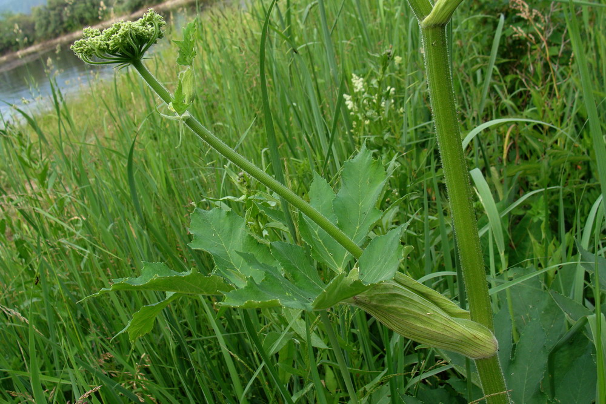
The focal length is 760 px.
max dimension of the green leaf at pixel (169, 281)	104mm.
d(the flower cluster at pixel (120, 40), the green leaf at pixel (169, 281))	173mm.
real length of the flower cluster at pixel (120, 40)	69mm.
